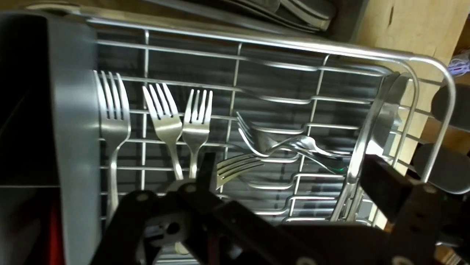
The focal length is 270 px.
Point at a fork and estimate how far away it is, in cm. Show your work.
Position in the image: (167, 122)
Edges: (156, 134), (182, 126)
Size in pixels = √((182 − 156)² + (134 − 126)²) = 27 px
Real size ≈ 2.7 cm
Depth = focal length × real size ÷ size in pixels = 270 × 2.7 ÷ 27 = 27.0 cm
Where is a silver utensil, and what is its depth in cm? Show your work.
Position in the image: (196, 122)
Edges: (182, 132), (208, 135)
Size in pixels = √((208 − 182)² + (135 − 132)²) = 26 px
Real size ≈ 2.7 cm
Depth = focal length × real size ÷ size in pixels = 270 × 2.7 ÷ 26 = 28.0 cm
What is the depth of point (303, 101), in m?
0.302
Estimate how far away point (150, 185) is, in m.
0.302
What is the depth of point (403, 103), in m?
0.318
